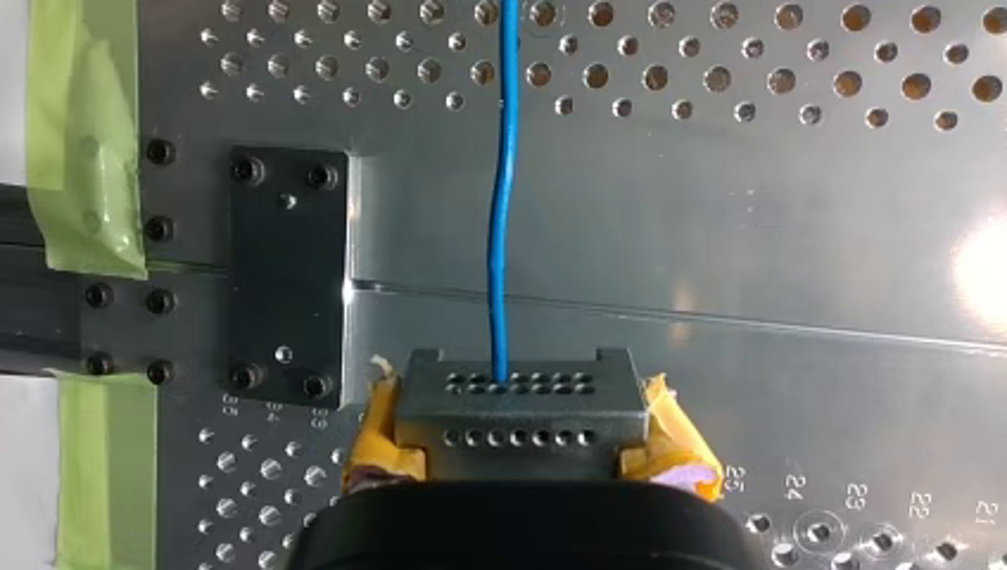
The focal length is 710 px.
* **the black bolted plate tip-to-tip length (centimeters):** 9.8
